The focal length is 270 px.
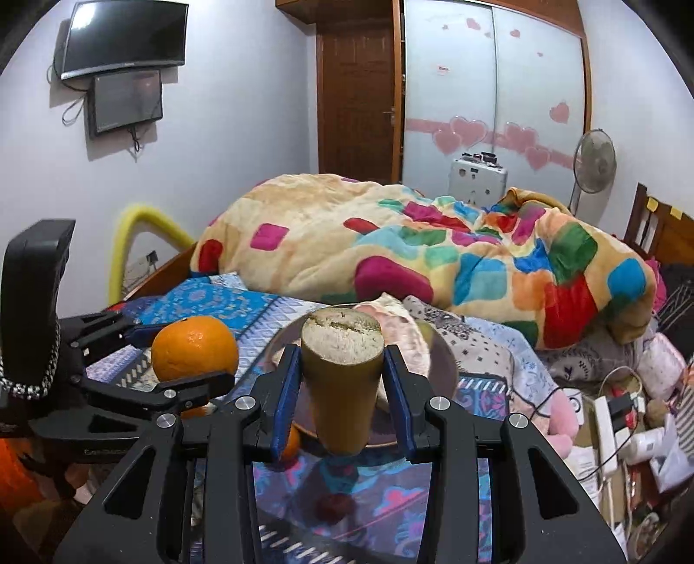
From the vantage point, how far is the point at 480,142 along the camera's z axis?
5.001 ft

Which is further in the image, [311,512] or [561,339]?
[561,339]

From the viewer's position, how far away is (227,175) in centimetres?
159.1

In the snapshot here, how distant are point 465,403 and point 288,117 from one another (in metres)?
2.549

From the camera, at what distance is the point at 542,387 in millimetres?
361

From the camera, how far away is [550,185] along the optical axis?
1.431 meters

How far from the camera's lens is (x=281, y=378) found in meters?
0.091

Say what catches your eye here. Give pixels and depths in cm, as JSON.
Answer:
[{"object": "heaped plush quilt", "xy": [390, 247], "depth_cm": 54.3}, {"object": "small dark red round fruit", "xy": [331, 505], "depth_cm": 14.3}, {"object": "thick yellow-green cut stalk", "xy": [341, 382], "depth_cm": 10.3}]

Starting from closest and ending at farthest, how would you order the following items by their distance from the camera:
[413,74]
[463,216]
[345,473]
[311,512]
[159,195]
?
[311,512] → [345,473] → [463,216] → [159,195] → [413,74]

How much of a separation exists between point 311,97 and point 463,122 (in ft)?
5.254

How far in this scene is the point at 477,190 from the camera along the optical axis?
1.407 metres

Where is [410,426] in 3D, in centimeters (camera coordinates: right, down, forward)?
(2.1, 4.1, 6.9)

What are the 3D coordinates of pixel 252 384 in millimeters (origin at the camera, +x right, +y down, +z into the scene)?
(-90, 100, 256)

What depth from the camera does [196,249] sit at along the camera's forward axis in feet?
2.439

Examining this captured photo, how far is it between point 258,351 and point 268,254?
351mm

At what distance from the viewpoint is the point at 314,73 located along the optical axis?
2088mm

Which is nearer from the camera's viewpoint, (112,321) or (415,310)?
(112,321)

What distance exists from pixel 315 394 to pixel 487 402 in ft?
0.670
